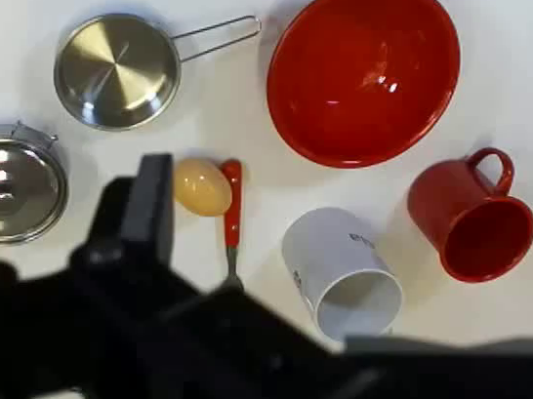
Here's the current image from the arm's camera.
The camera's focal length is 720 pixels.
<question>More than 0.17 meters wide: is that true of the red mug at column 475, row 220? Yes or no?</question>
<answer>No.</answer>
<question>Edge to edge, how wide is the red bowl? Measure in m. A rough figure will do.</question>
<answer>0.16</answer>
